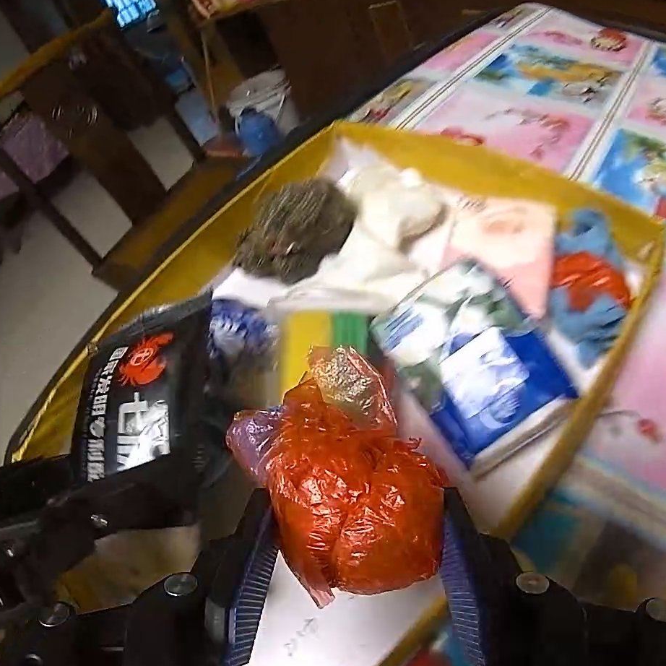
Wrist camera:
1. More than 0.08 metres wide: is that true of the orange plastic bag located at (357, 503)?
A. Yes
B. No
B.
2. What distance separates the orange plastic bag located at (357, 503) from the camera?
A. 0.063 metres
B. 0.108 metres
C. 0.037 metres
B.
